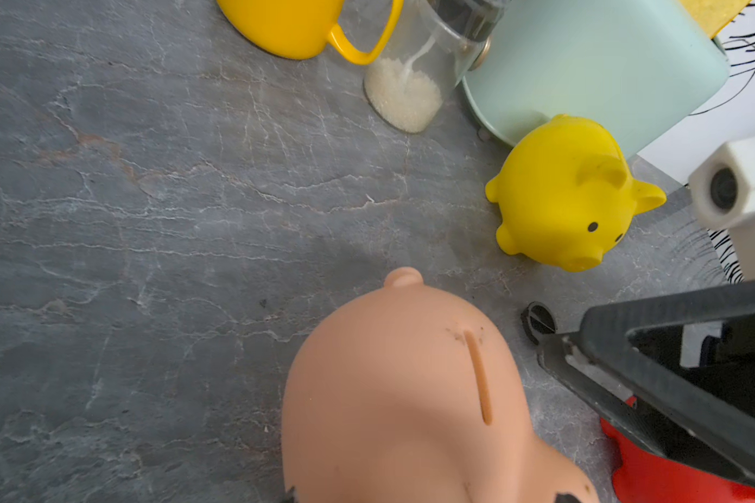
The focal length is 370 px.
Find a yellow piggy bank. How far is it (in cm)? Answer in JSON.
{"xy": [565, 190], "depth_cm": 26.7}
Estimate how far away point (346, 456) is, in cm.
11.1
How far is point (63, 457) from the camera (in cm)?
13.8
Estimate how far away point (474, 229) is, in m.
0.32
